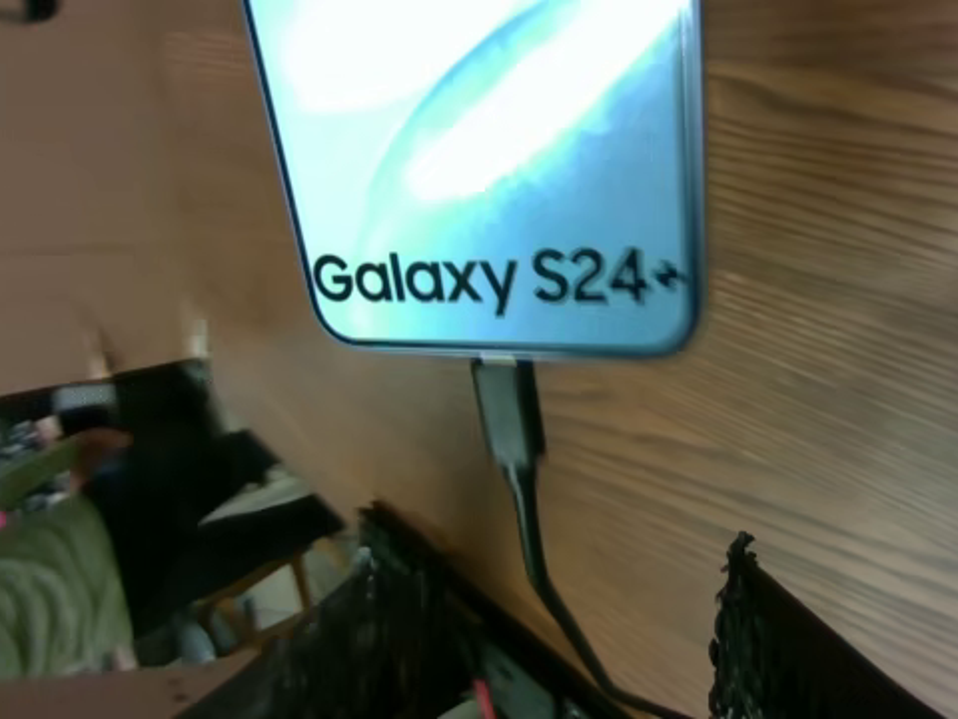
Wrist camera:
Q1. In end-effector terms, how much left/right and up/down until the tool tip points at the phone?
[A] left 1.2 cm, then down 6.1 cm [B] left 1.2 cm, then up 6.1 cm
A1. B

Q2. how far do the fingers have to go forward to get to the phone
A2. 2.7 cm.

